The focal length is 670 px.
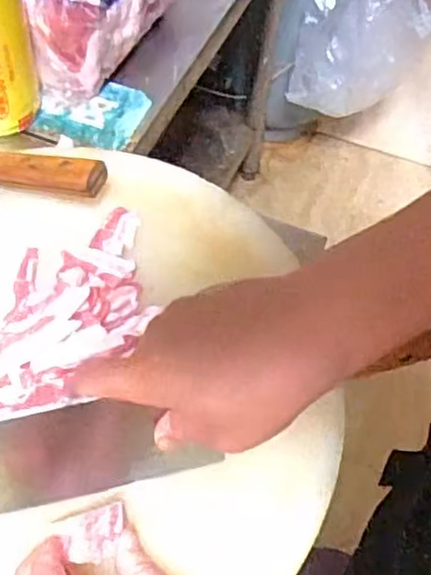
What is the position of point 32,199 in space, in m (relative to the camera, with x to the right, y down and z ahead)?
(-0.150, -0.072, 0.543)

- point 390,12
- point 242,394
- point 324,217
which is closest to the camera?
point 242,394

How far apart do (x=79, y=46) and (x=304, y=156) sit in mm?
1149

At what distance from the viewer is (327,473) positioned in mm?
440

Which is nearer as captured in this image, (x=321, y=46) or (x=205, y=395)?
(x=205, y=395)

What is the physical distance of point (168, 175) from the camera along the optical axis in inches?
22.15

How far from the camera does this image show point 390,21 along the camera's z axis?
1224mm

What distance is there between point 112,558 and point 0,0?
17.05 inches

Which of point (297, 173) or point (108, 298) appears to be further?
point (297, 173)

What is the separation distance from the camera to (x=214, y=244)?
52.0 centimetres

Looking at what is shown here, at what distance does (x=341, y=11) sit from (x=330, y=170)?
1.549 feet

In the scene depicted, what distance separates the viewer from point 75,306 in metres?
0.46

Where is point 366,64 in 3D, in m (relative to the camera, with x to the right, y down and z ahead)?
(0.290, -0.430, 1.281)

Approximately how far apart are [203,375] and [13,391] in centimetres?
19.6

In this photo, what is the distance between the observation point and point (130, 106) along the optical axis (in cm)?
66.1

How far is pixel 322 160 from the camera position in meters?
1.69

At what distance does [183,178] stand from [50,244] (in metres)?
0.13

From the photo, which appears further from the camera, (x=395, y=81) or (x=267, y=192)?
(x=267, y=192)

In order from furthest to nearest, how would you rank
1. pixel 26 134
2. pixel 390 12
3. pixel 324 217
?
pixel 324 217, pixel 390 12, pixel 26 134

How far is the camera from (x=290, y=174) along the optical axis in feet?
5.40

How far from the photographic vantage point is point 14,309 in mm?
458

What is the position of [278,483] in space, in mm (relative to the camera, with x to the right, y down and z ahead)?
(40, 125, 442)

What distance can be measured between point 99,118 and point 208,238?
21.2 centimetres
